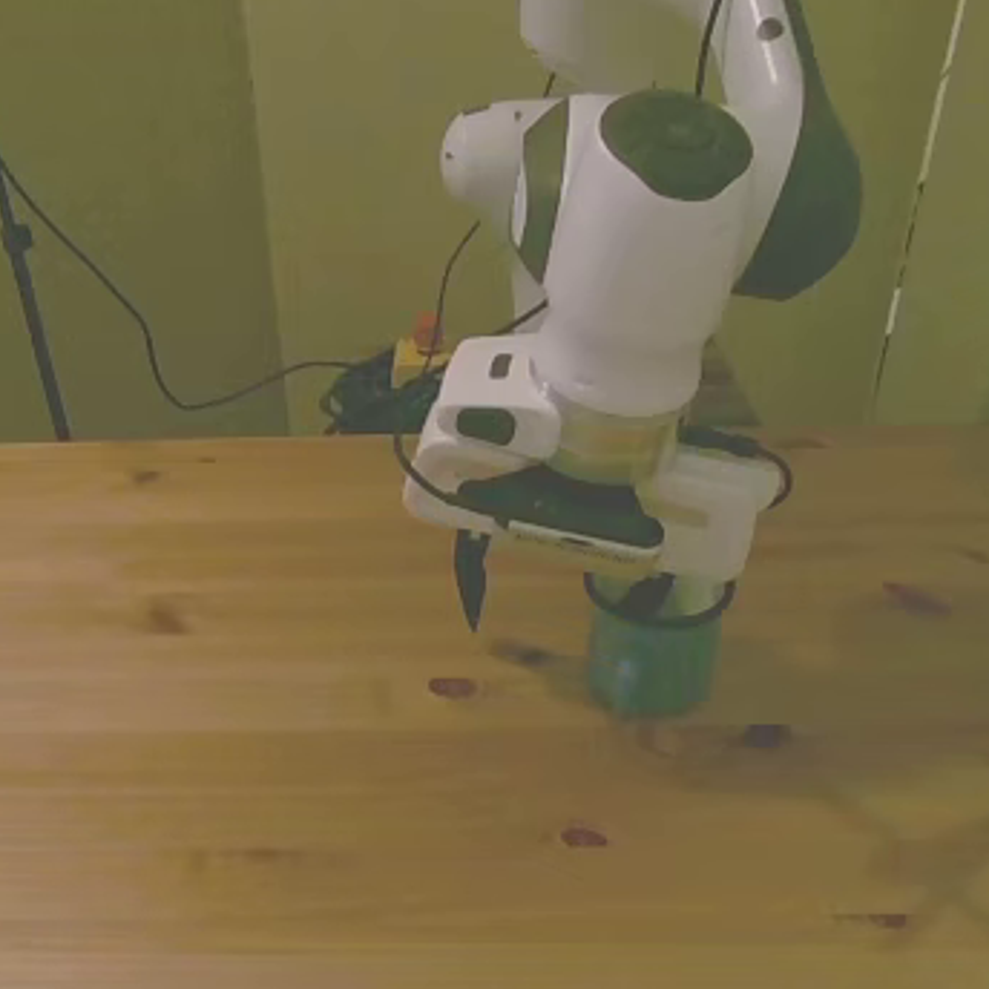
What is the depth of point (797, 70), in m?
0.605
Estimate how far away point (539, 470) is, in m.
0.620
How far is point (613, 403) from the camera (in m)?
0.545
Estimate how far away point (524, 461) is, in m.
0.605
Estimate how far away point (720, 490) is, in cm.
59.8
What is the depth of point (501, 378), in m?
0.591
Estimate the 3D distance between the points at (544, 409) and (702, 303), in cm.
9.6
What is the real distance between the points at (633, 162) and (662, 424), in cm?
13.6
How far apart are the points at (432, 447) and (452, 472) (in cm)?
2.6
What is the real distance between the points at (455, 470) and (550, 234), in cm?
14.3
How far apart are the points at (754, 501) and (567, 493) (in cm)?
9.9
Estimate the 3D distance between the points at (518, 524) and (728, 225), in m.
0.218
